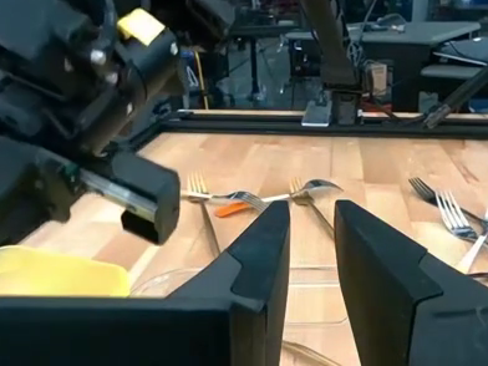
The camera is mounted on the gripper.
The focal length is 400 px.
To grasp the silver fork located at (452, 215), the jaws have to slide right.
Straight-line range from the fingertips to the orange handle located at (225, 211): thirty-nine centimetres.
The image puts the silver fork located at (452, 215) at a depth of forty-six centimetres.
